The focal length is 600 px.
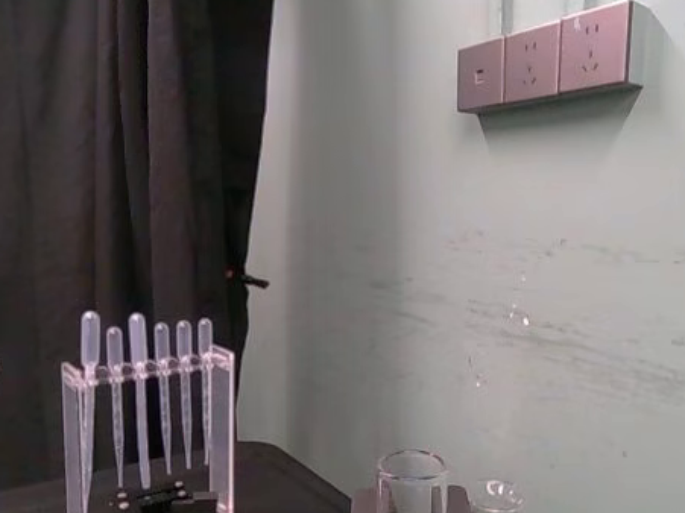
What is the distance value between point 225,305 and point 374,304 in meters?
0.267

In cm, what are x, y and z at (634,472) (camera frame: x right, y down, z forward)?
(34.5, 25.6, 67.2)

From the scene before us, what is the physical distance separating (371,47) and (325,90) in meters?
0.159

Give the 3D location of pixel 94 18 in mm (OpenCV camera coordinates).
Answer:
(-425, -409, 1077)

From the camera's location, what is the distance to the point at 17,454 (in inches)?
45.01

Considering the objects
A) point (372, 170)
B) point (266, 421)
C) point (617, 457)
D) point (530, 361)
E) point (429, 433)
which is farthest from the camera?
point (266, 421)

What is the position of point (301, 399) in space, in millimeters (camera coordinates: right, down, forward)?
(-91, 321, 1324)

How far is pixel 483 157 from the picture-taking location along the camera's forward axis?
2.839 ft

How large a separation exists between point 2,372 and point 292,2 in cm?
93.8

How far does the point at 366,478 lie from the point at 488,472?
326 millimetres

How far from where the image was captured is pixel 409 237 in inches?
39.74

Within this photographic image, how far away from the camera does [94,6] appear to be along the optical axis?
107.6 cm

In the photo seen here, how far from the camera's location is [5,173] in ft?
3.618

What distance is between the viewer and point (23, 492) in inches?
27.36

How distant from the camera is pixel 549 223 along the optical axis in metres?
0.772

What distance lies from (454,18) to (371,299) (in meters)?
0.490

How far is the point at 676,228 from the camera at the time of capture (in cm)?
63.4

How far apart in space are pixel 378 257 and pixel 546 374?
0.398 m

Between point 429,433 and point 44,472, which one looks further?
point 44,472

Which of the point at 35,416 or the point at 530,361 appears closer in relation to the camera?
the point at 530,361

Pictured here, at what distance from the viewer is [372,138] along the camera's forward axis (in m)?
1.085

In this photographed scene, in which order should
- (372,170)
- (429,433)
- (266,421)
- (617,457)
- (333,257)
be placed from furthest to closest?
1. (266,421)
2. (333,257)
3. (372,170)
4. (429,433)
5. (617,457)
